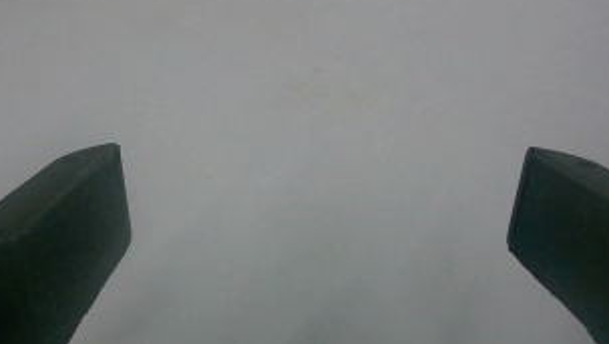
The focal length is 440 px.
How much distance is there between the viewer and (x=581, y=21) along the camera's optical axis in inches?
9.80

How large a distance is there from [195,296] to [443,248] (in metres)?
0.09

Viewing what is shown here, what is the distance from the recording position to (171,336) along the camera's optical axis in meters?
0.14

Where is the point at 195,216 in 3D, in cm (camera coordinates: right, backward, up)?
(-4.3, -17.0, -1.7)

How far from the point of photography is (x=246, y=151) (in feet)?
0.63

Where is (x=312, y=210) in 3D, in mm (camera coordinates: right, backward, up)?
(3, -169, -15)

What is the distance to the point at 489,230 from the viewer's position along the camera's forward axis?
15.9cm

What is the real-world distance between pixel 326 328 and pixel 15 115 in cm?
19.4

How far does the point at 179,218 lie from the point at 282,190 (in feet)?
0.14

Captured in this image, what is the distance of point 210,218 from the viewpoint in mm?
169

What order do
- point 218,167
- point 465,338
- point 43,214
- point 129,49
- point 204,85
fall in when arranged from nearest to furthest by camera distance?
point 43,214 < point 465,338 < point 218,167 < point 204,85 < point 129,49

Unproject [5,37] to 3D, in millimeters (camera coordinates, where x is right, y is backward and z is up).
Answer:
(-194, -276, 87)

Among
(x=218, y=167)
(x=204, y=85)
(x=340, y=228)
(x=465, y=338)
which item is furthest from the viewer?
(x=204, y=85)

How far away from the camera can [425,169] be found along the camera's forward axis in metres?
0.18

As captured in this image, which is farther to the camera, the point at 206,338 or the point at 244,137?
the point at 244,137

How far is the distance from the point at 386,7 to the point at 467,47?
6.2cm

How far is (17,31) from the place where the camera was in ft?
0.92

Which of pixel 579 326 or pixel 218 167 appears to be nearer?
pixel 579 326

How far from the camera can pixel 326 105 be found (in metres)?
0.21

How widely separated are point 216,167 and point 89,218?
0.347 feet

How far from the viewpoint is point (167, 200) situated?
17.7 centimetres

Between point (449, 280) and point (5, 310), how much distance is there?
0.413 ft

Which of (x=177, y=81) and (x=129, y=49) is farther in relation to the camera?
(x=129, y=49)
